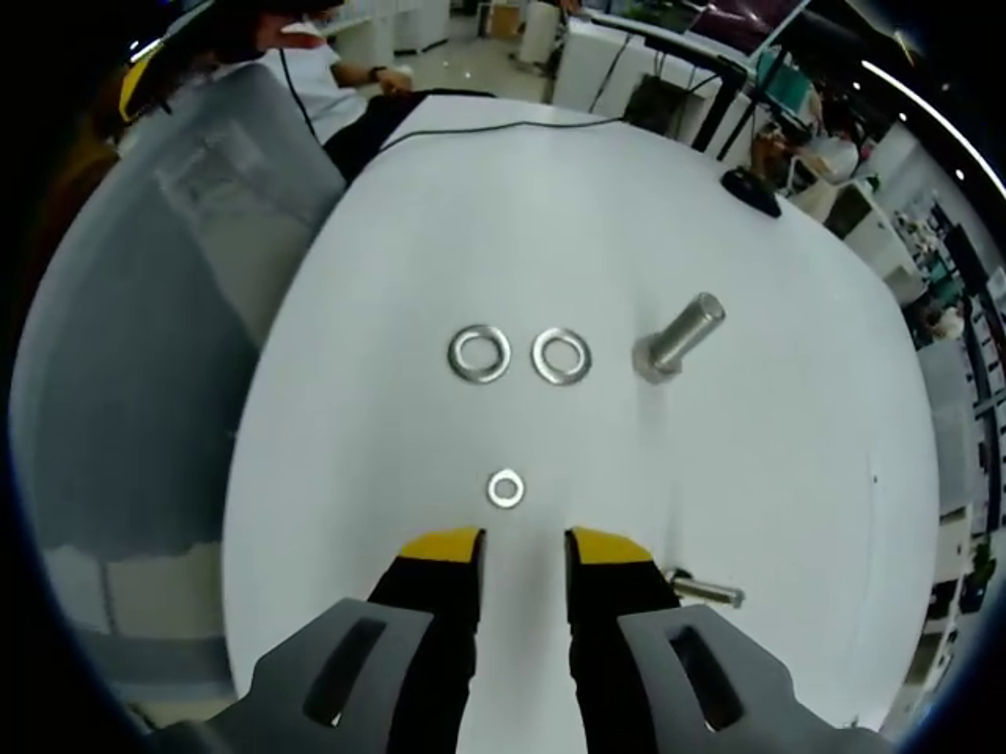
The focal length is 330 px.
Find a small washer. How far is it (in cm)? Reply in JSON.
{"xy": [554, 376], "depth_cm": 18.6}
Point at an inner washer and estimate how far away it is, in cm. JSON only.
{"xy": [505, 475], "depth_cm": 16.3}
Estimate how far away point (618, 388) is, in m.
0.19
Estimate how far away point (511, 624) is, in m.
0.14
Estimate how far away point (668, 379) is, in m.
0.19
